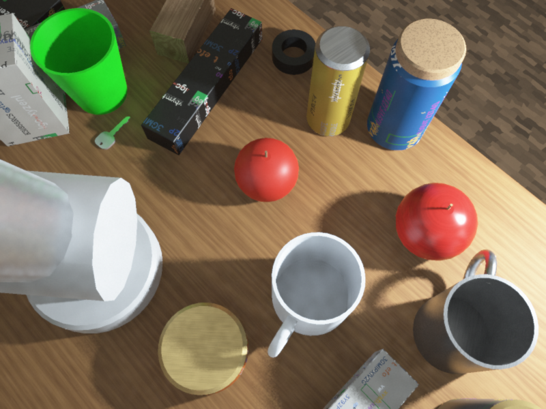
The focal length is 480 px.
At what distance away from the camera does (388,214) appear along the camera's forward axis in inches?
21.39

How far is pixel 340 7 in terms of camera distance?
1702 mm

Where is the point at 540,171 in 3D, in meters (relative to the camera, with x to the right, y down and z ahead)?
(0.813, -0.101, 1.468)

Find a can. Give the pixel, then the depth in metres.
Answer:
(203, 349), 0.455 metres

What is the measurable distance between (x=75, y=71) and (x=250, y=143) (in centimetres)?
24.6

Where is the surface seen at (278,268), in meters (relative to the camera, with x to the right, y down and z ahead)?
(0.005, 0.061, 0.459)

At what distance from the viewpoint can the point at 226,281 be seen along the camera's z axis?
20.26 inches

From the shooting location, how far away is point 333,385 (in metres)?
0.477

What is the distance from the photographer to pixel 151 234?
50.1 cm

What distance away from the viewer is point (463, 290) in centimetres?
47.2

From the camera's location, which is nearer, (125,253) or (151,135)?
(125,253)

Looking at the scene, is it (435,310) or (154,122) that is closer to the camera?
(435,310)

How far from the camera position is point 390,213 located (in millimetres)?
544

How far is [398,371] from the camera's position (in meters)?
0.442

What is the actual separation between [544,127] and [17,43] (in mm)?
1532

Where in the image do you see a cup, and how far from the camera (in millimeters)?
[78, 52], 572 millimeters

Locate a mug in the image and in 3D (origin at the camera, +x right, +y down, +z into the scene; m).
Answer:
(314, 285), at (0.044, 0.086, 0.509)

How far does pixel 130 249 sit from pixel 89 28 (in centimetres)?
27.5

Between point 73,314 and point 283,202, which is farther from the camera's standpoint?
point 283,202

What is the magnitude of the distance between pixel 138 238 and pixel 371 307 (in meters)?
0.252
